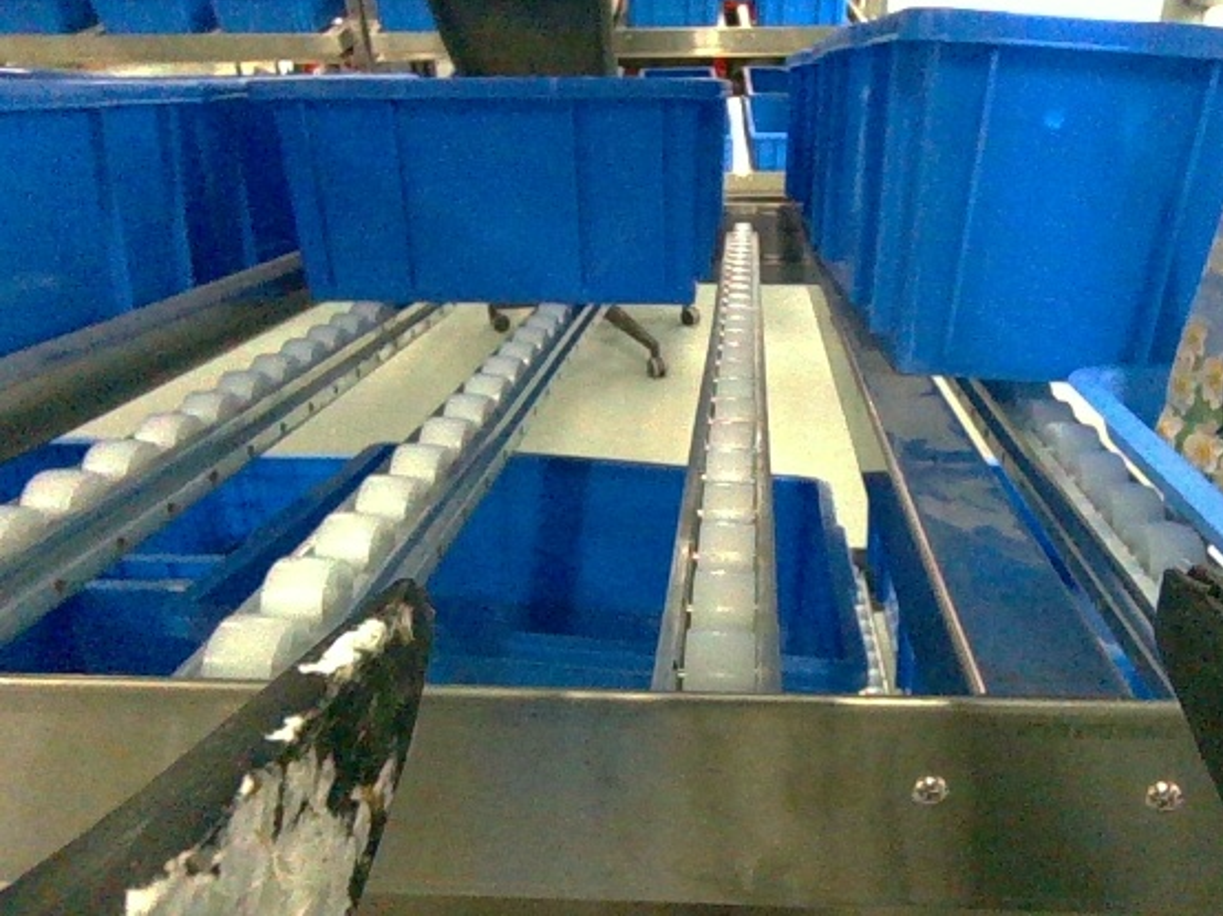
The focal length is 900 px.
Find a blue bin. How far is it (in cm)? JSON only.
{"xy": [533, 210], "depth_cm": 67.7}
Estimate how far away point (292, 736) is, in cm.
7.3
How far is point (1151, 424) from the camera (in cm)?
43.4
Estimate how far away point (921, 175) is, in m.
0.413
